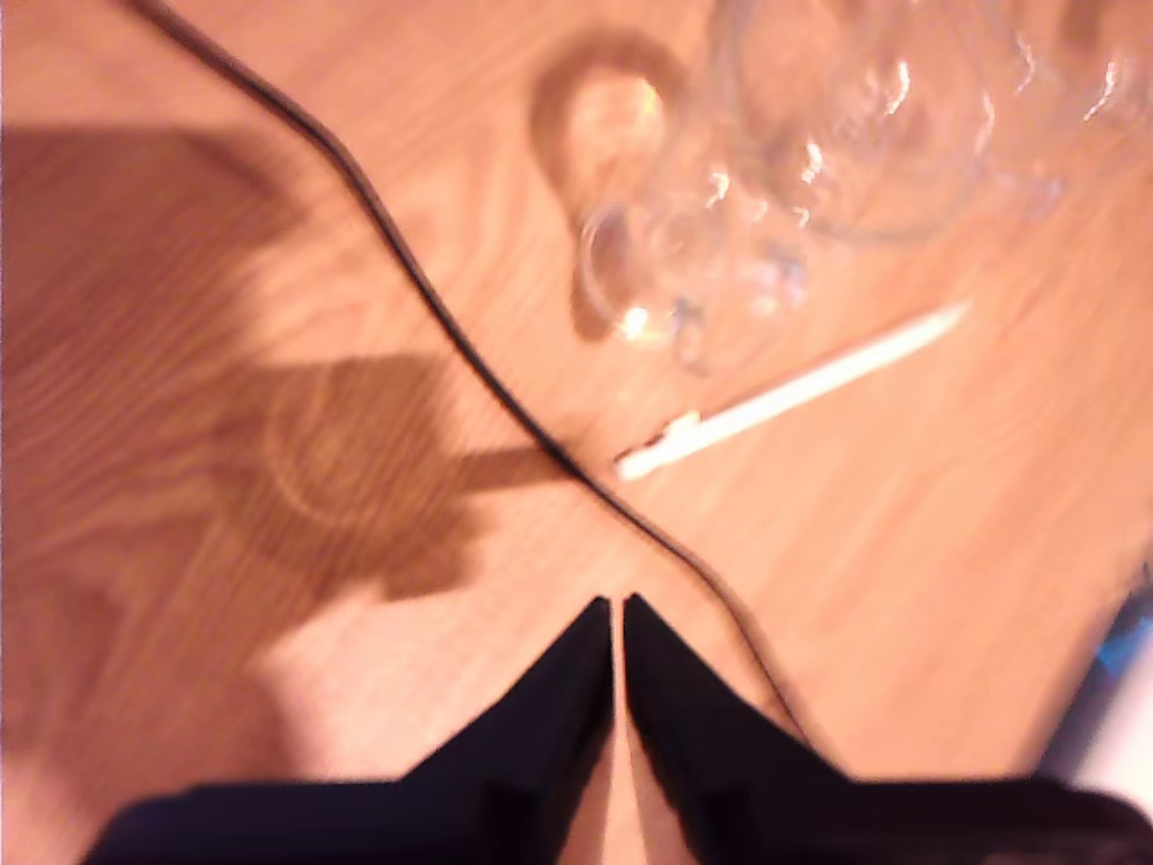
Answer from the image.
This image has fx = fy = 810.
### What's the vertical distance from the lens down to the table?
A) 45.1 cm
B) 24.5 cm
B

